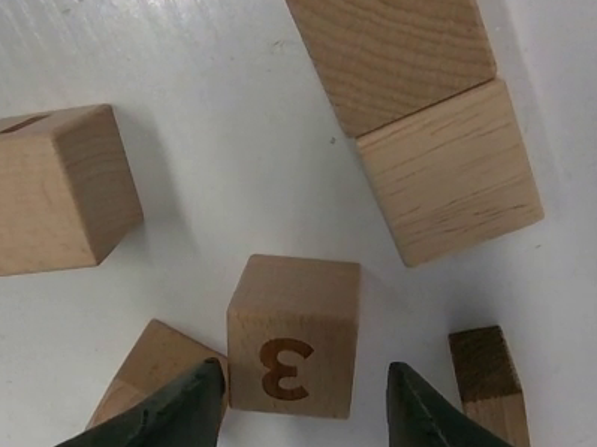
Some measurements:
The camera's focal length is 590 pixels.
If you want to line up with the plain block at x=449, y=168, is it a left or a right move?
right
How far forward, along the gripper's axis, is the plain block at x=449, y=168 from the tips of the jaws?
1.0 cm
